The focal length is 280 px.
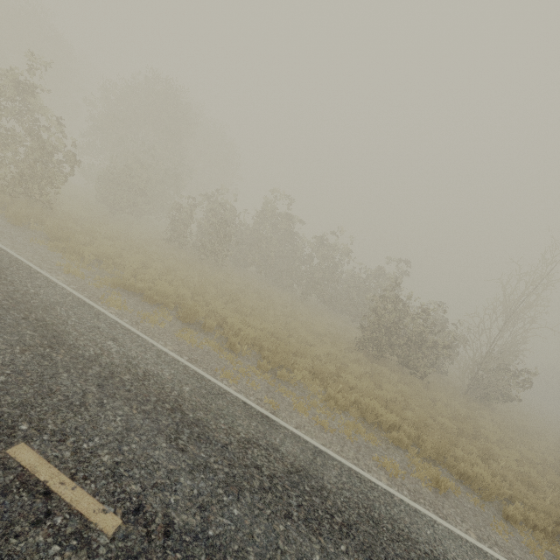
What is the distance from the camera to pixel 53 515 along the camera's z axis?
9.05 feet

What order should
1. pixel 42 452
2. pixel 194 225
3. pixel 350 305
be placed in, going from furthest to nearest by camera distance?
pixel 194 225 > pixel 350 305 > pixel 42 452

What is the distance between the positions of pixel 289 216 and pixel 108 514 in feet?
67.1

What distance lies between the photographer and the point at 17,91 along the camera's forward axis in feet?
38.1

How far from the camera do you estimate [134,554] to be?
2770 millimetres

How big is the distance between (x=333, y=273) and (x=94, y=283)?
17.4 meters

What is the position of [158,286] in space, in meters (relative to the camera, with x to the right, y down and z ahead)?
(-4.12, 0.22, 9.52)

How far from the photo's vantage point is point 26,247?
9000 mm

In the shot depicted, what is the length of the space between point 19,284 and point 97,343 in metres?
2.61

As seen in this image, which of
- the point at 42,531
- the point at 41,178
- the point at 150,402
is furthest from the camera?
the point at 41,178

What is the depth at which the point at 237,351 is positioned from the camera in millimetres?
8844

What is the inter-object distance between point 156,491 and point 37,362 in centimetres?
286

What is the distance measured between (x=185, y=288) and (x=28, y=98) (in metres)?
10.1

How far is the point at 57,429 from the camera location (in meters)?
3.59

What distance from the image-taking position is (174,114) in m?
25.4

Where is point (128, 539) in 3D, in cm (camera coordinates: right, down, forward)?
(-155, 265, 286)

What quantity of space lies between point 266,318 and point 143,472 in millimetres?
10534

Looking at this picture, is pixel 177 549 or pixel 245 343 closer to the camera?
pixel 177 549

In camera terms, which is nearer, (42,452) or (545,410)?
(42,452)

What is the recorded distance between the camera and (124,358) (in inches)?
223

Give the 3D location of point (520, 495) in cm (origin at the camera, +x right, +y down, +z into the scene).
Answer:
(692, 622, 807)

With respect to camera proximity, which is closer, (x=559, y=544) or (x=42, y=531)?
(x=42, y=531)

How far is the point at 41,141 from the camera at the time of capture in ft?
39.5
